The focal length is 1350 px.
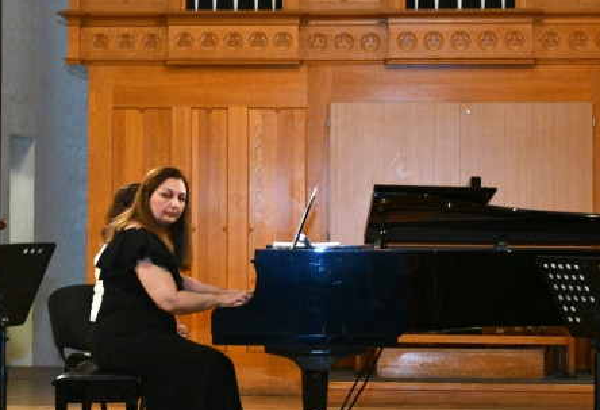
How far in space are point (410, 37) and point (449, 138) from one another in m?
0.69

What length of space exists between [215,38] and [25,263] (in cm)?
432

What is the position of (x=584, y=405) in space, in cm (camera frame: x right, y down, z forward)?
(167, 117, 799)

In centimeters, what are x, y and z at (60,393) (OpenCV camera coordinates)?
(-93, 73, 527)

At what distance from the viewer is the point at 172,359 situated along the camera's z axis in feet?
17.2

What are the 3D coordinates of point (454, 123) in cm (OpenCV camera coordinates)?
(98, -51, 855)

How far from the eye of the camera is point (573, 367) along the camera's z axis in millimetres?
8550

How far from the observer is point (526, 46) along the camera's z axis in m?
8.47

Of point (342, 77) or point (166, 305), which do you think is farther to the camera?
point (342, 77)

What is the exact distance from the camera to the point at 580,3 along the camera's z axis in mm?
8499

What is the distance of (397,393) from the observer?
8.19m

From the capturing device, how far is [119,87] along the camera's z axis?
28.5 feet

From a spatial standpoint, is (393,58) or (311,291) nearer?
(311,291)

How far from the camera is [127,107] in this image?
28.5ft

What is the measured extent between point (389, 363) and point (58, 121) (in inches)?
122

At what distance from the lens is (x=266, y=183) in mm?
8632

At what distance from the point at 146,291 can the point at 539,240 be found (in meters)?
1.82

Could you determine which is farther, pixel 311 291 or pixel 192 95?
pixel 192 95

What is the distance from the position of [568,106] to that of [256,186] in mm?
2039

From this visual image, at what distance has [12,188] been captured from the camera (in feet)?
31.2

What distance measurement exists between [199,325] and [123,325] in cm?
339
